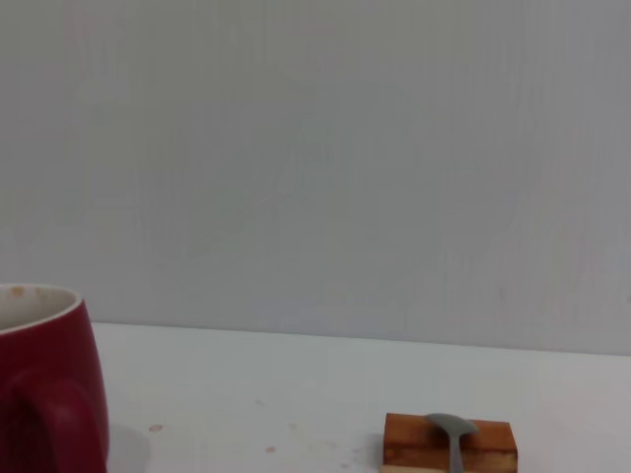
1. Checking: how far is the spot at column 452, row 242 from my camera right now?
Looks like 434 mm.
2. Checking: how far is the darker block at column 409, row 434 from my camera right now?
Looks like 285 mm.
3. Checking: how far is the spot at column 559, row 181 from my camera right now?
Looks like 411 mm.
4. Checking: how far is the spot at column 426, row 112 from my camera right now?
Looks like 412 mm.
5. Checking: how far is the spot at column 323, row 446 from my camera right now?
Looks like 308 mm.
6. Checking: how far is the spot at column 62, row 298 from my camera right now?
Looks like 272 mm.
